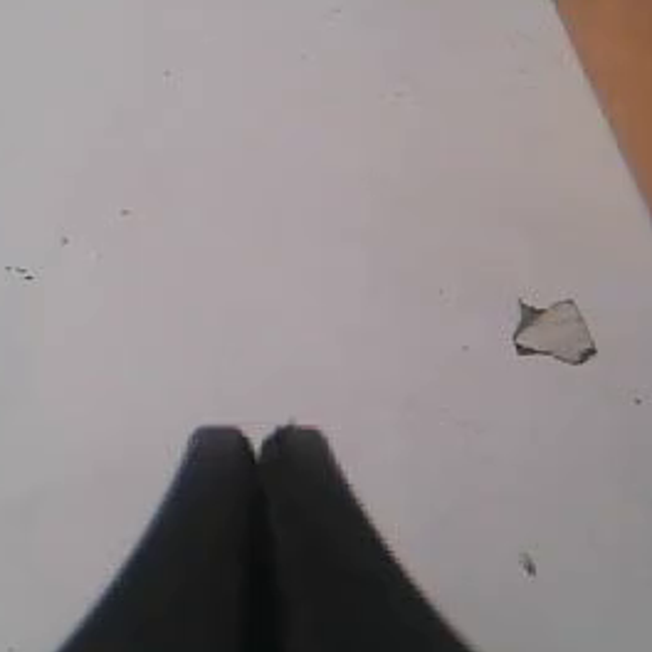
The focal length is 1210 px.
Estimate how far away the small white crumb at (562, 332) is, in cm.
30.6
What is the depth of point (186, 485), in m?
0.102
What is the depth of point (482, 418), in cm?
29.1
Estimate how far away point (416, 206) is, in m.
0.347
